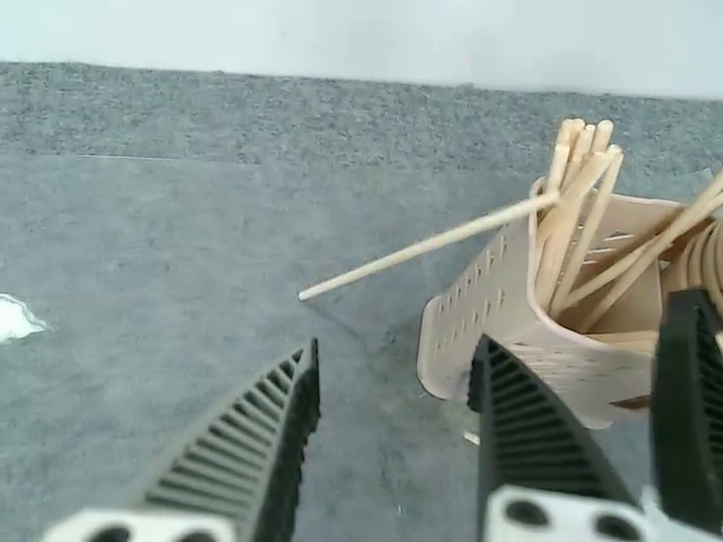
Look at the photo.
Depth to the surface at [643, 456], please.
351 mm
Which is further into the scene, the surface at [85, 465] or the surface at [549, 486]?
the surface at [85, 465]
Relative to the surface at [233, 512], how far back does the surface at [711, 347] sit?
72 mm
